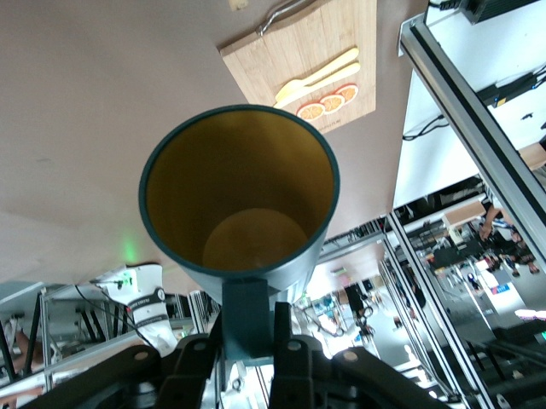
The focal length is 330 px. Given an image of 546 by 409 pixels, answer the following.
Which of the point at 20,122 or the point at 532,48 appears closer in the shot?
the point at 20,122

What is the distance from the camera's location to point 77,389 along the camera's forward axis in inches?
3.72

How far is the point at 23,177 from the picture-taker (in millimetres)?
586

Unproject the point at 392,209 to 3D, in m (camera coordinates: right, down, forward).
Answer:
(0.589, 0.005, 1.672)

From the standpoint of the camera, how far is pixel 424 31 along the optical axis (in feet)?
1.83

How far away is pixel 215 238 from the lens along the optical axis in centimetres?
21.8

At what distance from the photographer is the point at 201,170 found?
0.18 meters

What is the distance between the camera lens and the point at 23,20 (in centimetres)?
36.9

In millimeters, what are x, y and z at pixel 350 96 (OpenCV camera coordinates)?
(151, -226, 667)

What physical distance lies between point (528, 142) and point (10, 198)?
1836 mm

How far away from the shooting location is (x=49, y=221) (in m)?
0.74

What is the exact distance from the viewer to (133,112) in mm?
538

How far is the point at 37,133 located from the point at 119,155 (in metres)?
0.14

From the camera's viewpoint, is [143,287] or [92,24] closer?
[92,24]

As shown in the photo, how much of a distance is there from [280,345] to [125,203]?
74.8 cm

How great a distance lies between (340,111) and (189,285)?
4.088 ft

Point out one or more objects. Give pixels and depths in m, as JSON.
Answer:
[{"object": "cup", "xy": [240, 196], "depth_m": 0.210}]

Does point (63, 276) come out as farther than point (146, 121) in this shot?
Yes
